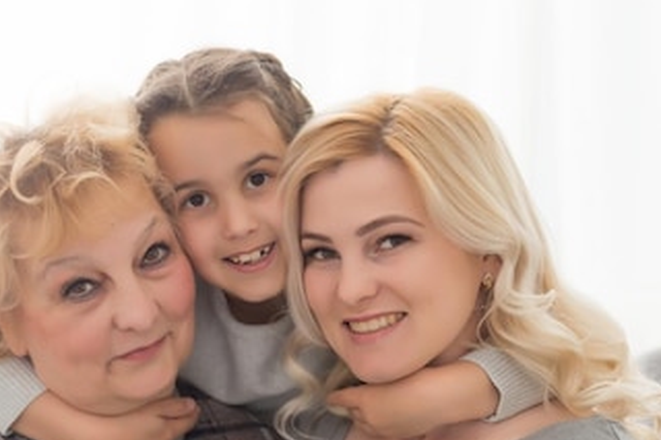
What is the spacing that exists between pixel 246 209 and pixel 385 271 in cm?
25

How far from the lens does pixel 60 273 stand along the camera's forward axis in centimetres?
148

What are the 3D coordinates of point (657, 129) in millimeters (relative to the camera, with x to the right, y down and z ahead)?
(532, -147, 2174)

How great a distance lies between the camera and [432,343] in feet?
4.88

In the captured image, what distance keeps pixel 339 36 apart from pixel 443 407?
1073 mm

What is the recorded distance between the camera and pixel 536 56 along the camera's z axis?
2.24 m

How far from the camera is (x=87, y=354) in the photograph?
1483 millimetres

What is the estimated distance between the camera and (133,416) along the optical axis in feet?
5.06

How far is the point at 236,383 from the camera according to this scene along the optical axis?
1734 millimetres

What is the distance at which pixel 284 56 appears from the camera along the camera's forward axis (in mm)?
2412

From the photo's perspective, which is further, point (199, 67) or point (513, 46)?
point (513, 46)

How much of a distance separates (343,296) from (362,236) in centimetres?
7

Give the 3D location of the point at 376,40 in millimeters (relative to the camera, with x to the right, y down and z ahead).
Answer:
(81, -315, 2343)

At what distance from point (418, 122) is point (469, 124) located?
6cm

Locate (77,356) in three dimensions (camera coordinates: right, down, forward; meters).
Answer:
(-0.29, 0.15, 1.48)

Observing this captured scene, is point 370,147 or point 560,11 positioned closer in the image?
point 370,147

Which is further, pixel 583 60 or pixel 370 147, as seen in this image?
pixel 583 60

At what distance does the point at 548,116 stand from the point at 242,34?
1.93 ft

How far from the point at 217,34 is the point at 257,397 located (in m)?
0.95

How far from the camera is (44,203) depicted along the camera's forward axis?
1.45m

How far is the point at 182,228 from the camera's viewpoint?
64.8 inches
